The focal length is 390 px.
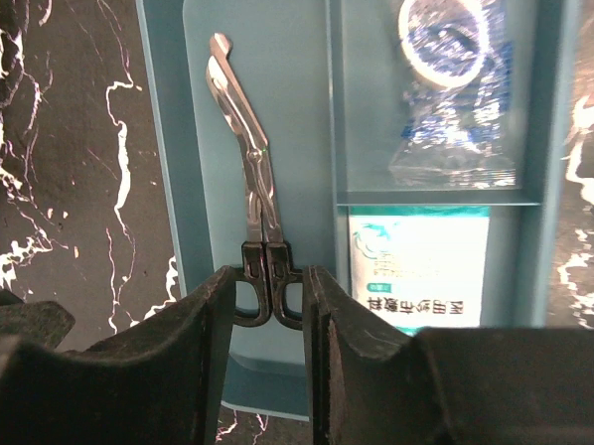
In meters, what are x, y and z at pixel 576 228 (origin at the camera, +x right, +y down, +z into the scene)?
(0.114, 0.003, 0.160)

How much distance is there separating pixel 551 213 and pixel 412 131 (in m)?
0.062

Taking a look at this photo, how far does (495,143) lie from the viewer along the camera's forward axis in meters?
0.158

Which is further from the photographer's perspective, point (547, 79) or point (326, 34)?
point (326, 34)

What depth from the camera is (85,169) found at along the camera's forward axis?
220 mm

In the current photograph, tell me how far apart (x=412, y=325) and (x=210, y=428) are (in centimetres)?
12.2

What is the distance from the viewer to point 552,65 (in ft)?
0.456

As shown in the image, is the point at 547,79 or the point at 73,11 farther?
the point at 73,11

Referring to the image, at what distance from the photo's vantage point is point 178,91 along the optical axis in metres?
0.179

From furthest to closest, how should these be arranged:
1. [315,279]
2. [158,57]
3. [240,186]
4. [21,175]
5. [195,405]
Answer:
1. [21,175]
2. [240,186]
3. [158,57]
4. [315,279]
5. [195,405]

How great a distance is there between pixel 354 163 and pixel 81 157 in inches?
6.05

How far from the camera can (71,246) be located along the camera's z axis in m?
0.238

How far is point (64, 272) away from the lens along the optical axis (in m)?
0.246

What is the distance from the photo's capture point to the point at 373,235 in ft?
0.597

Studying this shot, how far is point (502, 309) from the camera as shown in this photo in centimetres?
17.7

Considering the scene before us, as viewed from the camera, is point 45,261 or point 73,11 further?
point 45,261

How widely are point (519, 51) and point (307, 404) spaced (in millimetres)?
185

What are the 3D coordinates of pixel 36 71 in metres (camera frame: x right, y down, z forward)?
(-0.144, -0.083, 0.212)

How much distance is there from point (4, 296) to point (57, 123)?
0.104 metres

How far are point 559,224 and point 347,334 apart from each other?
0.424ft

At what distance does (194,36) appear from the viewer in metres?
0.182

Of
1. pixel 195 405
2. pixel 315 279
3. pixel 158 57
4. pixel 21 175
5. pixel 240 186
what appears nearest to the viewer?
pixel 195 405

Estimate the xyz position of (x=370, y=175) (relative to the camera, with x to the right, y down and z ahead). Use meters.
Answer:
(0.033, -0.021, 0.177)
